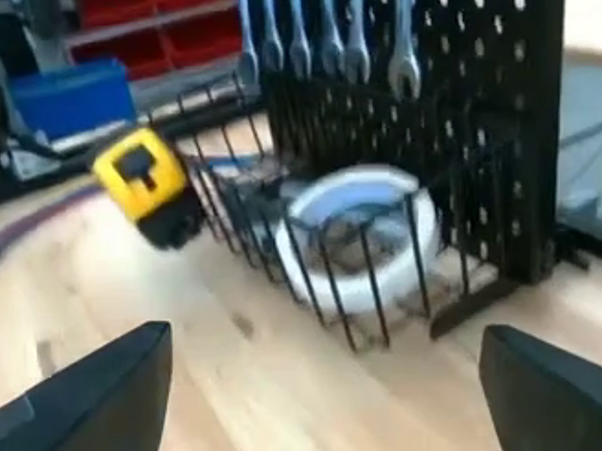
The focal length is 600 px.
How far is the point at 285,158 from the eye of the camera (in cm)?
57.5

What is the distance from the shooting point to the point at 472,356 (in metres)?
0.350

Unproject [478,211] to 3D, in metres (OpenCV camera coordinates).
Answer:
(0.108, -0.008, 0.371)

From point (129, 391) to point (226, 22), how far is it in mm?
3956

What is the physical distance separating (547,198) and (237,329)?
21.3 centimetres

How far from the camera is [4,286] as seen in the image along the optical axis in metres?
0.515

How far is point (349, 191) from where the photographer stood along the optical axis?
40.0cm

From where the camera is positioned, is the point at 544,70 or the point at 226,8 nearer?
the point at 544,70

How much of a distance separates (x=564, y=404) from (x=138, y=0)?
12.415ft

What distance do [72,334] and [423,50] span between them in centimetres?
31.3

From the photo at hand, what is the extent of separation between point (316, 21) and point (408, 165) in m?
0.117

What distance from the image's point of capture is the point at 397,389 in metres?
0.337

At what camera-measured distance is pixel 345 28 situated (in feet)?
1.290

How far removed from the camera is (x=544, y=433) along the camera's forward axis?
0.087 meters

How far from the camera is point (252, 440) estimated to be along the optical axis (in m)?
0.320

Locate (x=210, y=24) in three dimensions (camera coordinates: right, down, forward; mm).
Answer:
(-576, -1259, 3741)

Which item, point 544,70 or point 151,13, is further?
point 151,13

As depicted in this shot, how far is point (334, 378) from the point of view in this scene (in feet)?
1.157

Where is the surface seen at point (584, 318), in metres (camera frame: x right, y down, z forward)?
(0.170, 0.056, 0.363)

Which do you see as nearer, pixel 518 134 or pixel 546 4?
pixel 546 4

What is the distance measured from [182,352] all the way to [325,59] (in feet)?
0.734

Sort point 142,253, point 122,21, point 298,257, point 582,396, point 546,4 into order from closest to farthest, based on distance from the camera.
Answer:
1. point 582,396
2. point 546,4
3. point 298,257
4. point 142,253
5. point 122,21

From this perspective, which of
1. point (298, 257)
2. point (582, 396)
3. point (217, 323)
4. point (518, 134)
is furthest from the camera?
point (217, 323)
